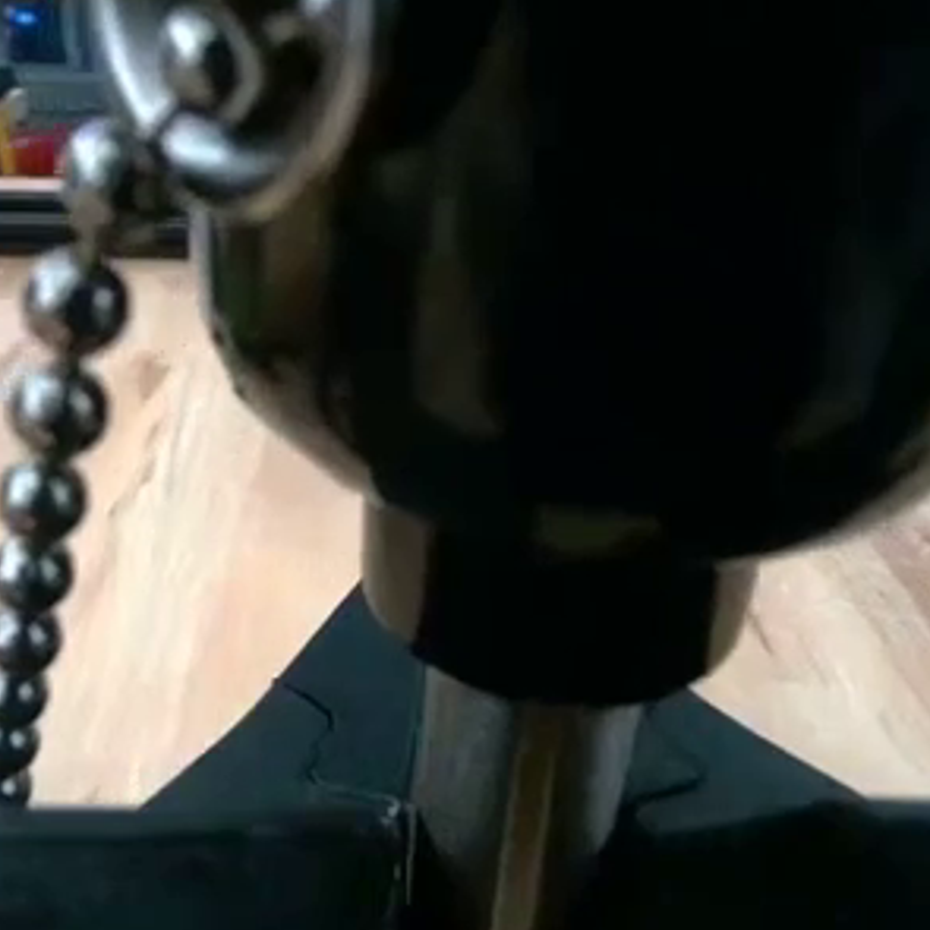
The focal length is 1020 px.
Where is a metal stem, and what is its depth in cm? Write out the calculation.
Location: (521, 773)
Edges: (424, 820), (598, 850)
Size in pixels = √((598 − 424)² + (850 − 820)²) = 177 px
Actual size ≈ 1.0 cm
Distance = focal length × actual size / size in pixels = 1020 × 1.0 / 177 = 5.8 cm
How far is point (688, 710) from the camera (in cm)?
6.8
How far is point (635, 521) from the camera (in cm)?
5.1
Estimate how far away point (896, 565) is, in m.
0.284
